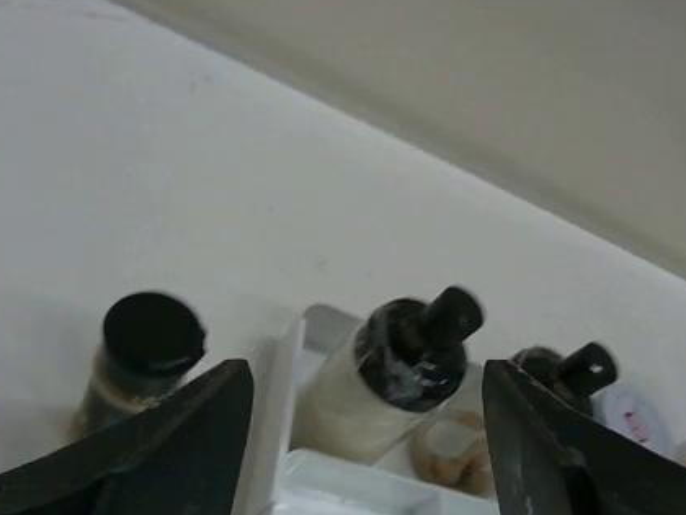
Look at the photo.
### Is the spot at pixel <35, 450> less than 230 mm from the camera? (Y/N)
N

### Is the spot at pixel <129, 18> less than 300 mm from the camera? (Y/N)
N

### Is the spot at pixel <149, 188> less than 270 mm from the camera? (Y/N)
N

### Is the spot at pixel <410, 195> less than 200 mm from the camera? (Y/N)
N

